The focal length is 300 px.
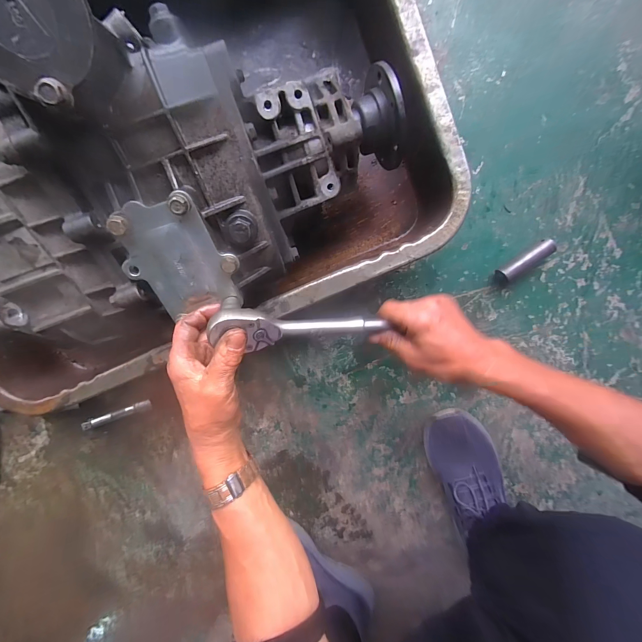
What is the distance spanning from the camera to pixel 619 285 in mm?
449

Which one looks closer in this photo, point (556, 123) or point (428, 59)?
point (428, 59)

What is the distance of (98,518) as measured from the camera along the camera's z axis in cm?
50.5

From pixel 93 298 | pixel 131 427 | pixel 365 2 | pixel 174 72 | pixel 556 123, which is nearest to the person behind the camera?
pixel 174 72

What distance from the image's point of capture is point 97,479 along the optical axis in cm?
49.7

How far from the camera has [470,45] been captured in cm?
40.0

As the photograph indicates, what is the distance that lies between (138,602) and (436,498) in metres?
0.558

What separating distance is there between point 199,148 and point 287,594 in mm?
390

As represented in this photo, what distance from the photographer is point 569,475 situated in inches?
19.73

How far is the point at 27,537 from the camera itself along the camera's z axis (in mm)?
508

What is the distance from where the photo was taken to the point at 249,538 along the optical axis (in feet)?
0.847

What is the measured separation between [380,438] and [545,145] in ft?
1.633

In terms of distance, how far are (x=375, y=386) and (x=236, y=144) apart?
0.378 m

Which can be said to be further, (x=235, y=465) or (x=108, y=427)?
(x=108, y=427)

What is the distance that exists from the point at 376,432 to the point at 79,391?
423 millimetres

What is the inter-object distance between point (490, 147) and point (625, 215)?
0.221 meters

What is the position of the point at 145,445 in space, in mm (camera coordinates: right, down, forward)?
(-286, 203, 483)

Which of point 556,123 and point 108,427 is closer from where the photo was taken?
point 556,123

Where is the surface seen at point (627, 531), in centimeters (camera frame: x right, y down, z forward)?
(20.5, 14.1, 19.9)

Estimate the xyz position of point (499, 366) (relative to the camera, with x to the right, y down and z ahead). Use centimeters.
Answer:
(17.5, 4.5, 29.1)

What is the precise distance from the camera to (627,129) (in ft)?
1.349

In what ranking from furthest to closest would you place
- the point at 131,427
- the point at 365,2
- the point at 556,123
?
the point at 131,427 → the point at 556,123 → the point at 365,2

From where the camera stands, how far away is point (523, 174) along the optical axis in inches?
16.82
